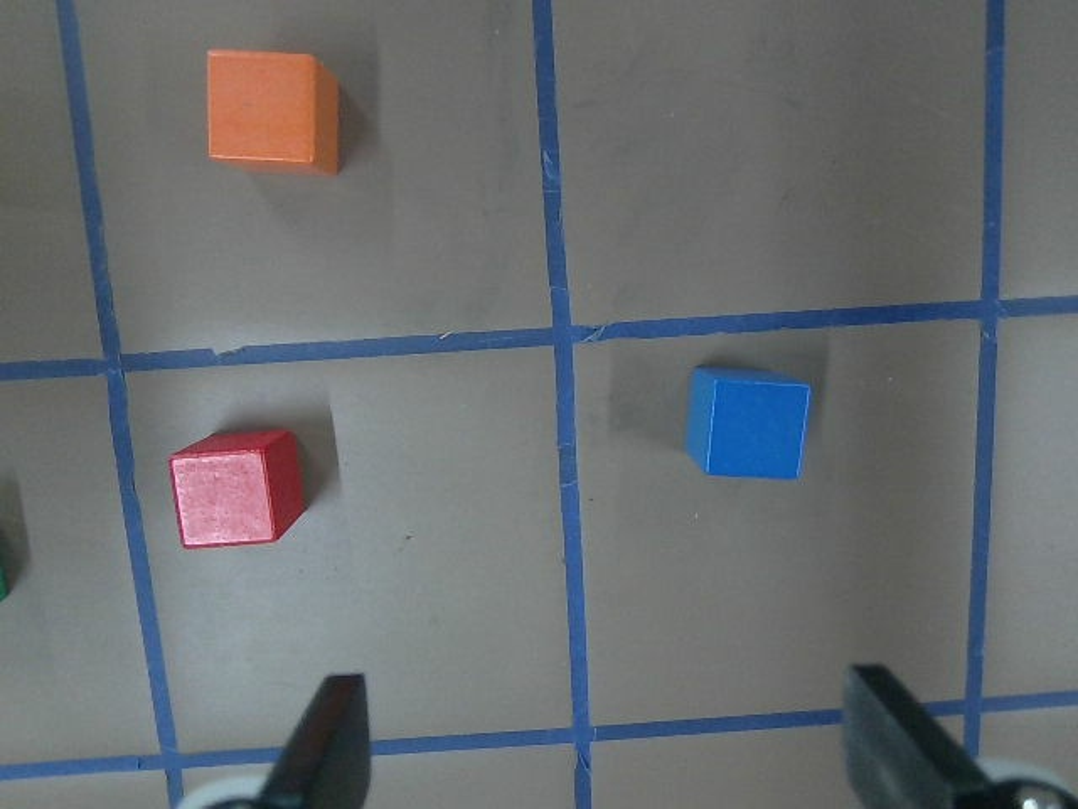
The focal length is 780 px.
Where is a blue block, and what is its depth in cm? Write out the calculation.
Location: (747, 413)
Opposite edges: (743, 475), (752, 371)
Size in the image = √((752 - 743)² + (475 - 371)²) = 104 px
Physical size ≈ 5.2 cm
Distance = focal length · physical size / size in the image = 780 · 5.2 / 104 = 39.0 cm
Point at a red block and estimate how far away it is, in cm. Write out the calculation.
Location: (238, 484)
Opposite edges: (175, 496), (300, 481)
Size in the image = √((300 - 175)² + (496 - 481)²) = 126 px
Physical size ≈ 6.3 cm
Distance = focal length · physical size / size in the image = 780 · 6.3 / 126 = 39.0 cm
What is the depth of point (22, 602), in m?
0.444
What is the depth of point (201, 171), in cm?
40.8
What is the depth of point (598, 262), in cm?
42.0
